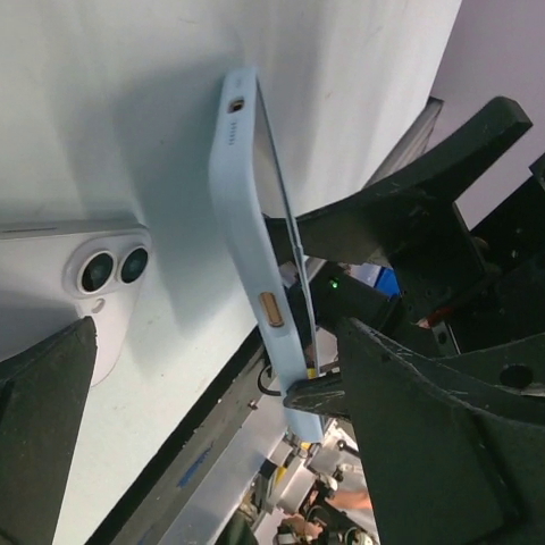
How far is the phone seen at (244, 170) from where the picture was taken?
1: 12.2 cm 2: 4.6 cm 3: 7.5 cm

1

teleop check: sideways distance from claw to the phone seen at (244, 170)?

Right by 0.9 cm.

